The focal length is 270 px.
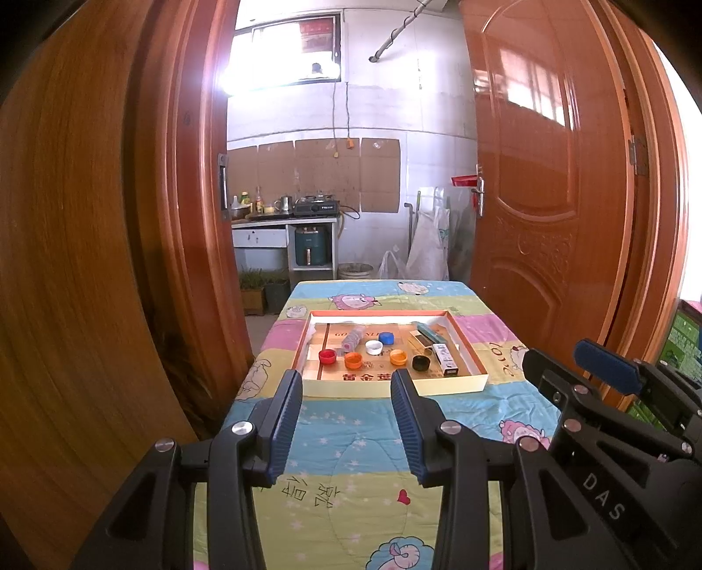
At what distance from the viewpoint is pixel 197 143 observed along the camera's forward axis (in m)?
0.249

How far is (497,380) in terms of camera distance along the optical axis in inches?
15.34

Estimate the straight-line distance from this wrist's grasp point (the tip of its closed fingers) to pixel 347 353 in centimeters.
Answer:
32.5

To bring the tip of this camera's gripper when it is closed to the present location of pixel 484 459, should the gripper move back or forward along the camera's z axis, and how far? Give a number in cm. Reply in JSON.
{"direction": "back", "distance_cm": 7.0}

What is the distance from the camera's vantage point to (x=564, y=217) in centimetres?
56.2

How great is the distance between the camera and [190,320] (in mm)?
292

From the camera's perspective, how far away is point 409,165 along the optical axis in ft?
6.700

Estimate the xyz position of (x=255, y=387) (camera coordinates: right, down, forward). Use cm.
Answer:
(-14.4, 12.5, 38.8)

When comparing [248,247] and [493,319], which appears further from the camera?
[248,247]

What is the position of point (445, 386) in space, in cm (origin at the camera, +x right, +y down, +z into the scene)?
(14.1, 11.8, 36.6)

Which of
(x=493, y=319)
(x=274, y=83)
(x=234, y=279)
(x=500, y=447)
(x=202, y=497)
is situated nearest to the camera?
(x=500, y=447)

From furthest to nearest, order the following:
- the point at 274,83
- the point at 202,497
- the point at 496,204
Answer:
the point at 274,83 > the point at 496,204 > the point at 202,497

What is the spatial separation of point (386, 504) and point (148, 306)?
35.9 cm

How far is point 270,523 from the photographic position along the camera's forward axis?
0.195 m

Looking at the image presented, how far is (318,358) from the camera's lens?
0.464 m

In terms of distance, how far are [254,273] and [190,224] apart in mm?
1970

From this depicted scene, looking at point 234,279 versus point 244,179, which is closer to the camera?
point 234,279

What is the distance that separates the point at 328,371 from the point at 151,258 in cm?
31.3

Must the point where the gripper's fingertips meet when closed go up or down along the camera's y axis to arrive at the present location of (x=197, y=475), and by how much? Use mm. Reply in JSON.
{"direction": "down", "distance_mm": 17}

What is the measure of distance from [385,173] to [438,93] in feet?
3.181

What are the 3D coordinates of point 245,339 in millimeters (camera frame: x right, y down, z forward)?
(-175, 55, 435)

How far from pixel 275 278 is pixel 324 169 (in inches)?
39.58

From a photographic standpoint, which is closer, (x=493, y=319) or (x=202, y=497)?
(x=202, y=497)

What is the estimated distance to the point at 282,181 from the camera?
2.103 m

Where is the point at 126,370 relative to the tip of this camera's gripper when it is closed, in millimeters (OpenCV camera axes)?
(-196, 21, 42)

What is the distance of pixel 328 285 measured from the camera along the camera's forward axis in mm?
812

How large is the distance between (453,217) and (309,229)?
1038mm
